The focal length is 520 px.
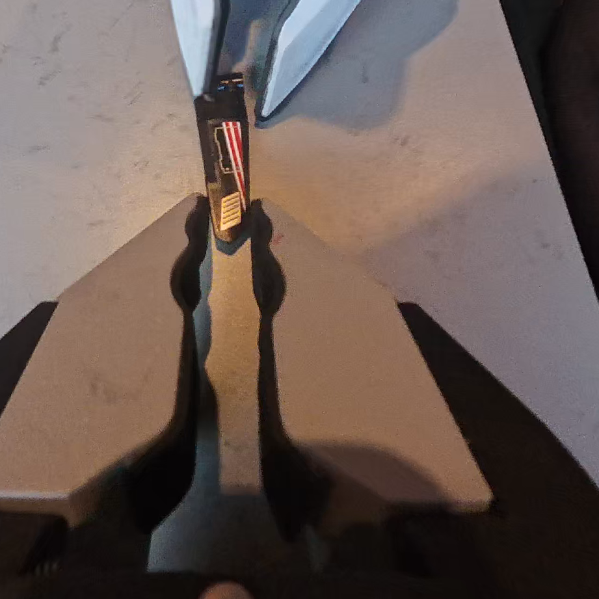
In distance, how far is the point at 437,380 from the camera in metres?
0.085

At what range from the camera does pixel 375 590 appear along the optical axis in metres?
0.056

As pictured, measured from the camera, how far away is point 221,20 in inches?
5.25

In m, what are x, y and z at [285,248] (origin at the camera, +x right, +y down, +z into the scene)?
(-0.004, -0.011, 0.109)

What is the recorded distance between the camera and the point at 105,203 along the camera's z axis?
0.147 m

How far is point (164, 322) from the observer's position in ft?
0.291

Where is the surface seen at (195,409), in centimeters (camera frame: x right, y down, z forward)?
(-1.7, 1.7, 8.3)

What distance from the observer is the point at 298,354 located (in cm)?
8.6

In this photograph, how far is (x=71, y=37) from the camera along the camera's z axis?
0.152m

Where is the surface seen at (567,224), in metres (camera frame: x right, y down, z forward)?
(0.077, -0.024, 0.165)

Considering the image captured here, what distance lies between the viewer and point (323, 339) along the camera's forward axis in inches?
3.52

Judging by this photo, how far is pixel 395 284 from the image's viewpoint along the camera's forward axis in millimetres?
155
